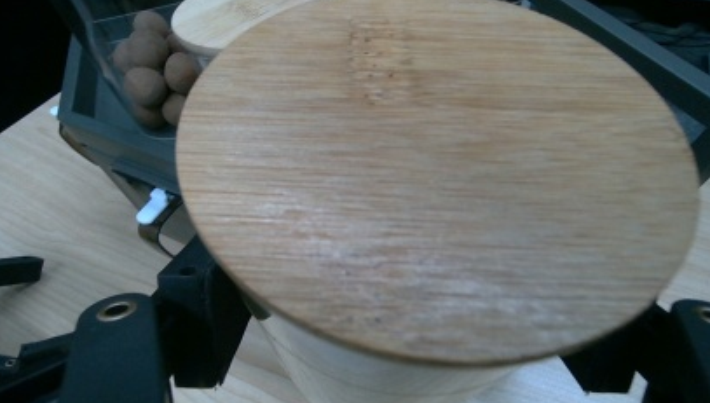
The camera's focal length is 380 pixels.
camera to the big round bamboo lid seen at (438, 168) distance pls
a) 27 cm
b) 7 cm
c) 13 cm
d) 3 cm

b

In this picture, how far from the camera is the point at (2, 163)?
a) 60 cm
b) 41 cm
c) 28 cm

b

Need depth of the point at (635, 40) from the camera.
a) 43 cm
b) 29 cm
c) 13 cm
d) 19 cm

d

How far into the scene is the point at (443, 145), counting from the camera?
a) 3 cm
b) 7 cm

b

For the point at (402, 173) and the point at (157, 210), whose distance to the camera is larger?
a) the point at (402, 173)
b) the point at (157, 210)

b

